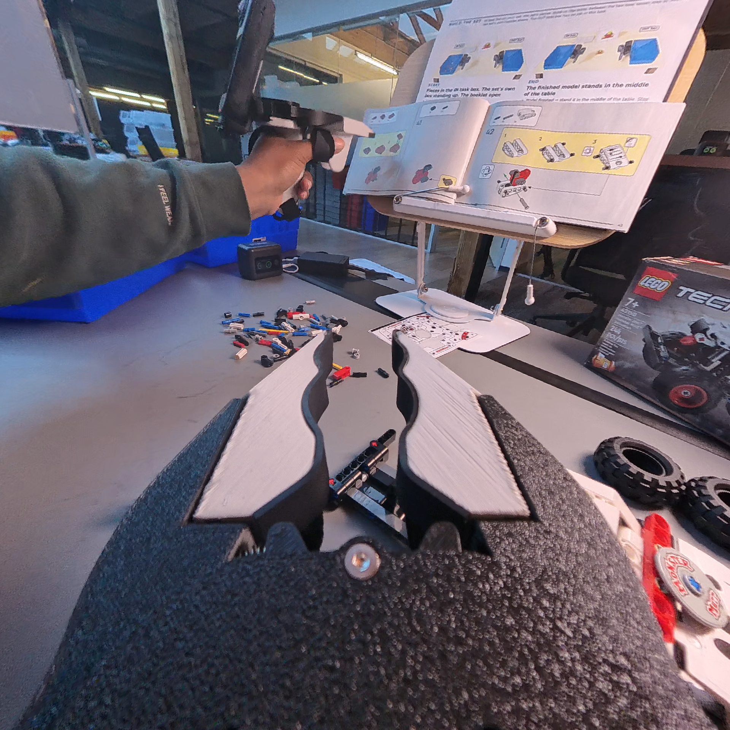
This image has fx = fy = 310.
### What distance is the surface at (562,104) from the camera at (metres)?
0.347 meters.

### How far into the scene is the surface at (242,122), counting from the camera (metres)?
0.344 meters.

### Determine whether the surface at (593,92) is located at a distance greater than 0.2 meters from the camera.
Yes.

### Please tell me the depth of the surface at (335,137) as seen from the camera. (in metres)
0.390 meters.

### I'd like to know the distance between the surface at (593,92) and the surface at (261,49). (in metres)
0.360 meters.

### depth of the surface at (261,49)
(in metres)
0.316 meters.

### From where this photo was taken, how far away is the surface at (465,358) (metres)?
0.404 meters.

